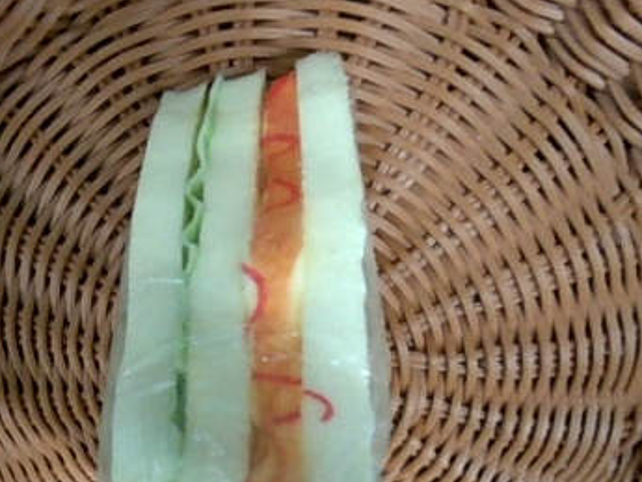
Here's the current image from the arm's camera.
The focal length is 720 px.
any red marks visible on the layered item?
yes, several curved ones
How far is point <280, 84> from me, looking through this camera? Report lengths in m. A rough figure will do.
It's about 0.17 metres away.
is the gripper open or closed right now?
can't tell, no gripper in view
How distant is point <170, 462> from point <280, 84>? Report lengths in m. A rough figure will do.
roughly 0.09 metres
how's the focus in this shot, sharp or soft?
a bit soft and grainy
